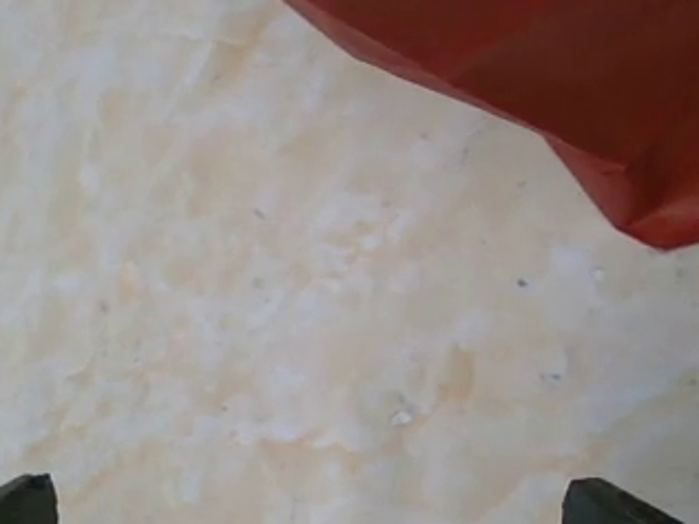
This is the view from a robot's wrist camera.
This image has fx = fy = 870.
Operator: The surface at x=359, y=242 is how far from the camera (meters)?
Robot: About 0.339 m.
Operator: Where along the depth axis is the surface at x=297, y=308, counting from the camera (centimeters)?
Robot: About 34.9 cm.
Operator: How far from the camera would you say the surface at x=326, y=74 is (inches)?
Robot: About 14.8 in.
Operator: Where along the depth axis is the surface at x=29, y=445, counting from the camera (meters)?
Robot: About 0.437 m.
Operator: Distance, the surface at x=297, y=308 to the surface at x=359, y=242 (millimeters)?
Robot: About 37 mm.
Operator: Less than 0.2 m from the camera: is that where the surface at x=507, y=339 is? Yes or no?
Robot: No.
